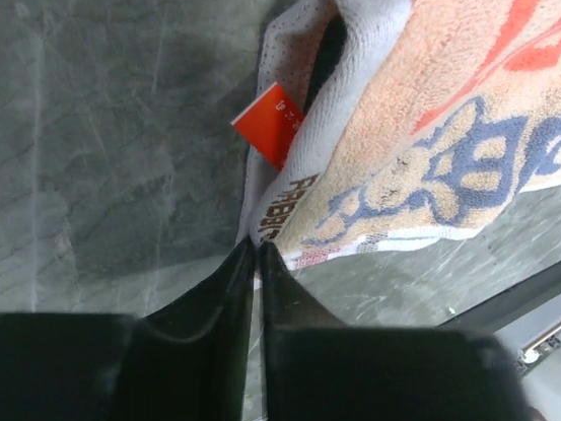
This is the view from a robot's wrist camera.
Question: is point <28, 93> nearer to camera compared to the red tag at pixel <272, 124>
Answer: Yes

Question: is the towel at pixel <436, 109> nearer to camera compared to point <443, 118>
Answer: Yes

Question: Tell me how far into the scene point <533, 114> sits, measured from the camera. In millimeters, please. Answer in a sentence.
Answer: From where the picture was taken, point <533, 114> is about 169 millimeters away.

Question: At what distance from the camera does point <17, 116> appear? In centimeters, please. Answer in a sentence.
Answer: In this image, the depth of point <17, 116> is roughly 8 centimeters.

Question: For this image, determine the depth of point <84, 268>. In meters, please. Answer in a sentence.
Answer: From where the picture was taken, point <84, 268> is about 0.12 meters away.

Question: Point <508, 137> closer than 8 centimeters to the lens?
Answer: No

